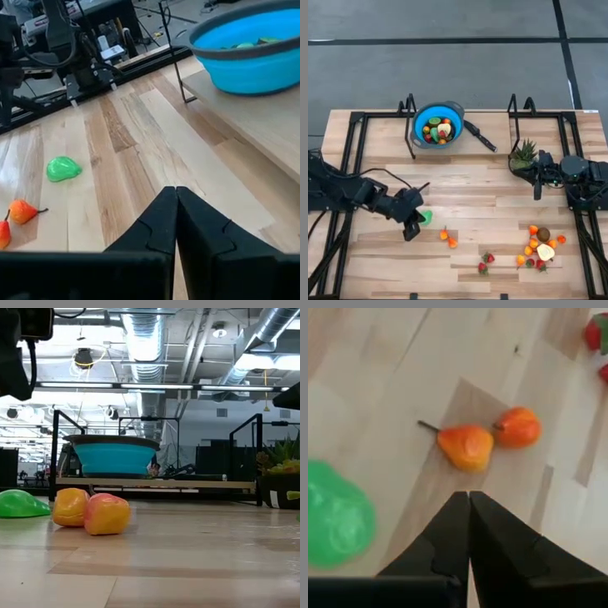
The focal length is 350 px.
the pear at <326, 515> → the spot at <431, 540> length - 123 millimeters.
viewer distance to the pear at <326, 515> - 176 millimeters.
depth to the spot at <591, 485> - 288 millimeters.
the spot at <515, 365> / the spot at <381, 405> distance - 117 millimeters.
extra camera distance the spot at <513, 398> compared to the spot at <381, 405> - 47 millimeters.
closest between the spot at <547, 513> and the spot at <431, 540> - The spot at <431, 540>.
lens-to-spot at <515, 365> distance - 275 millimeters.
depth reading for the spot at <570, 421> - 290 millimeters.
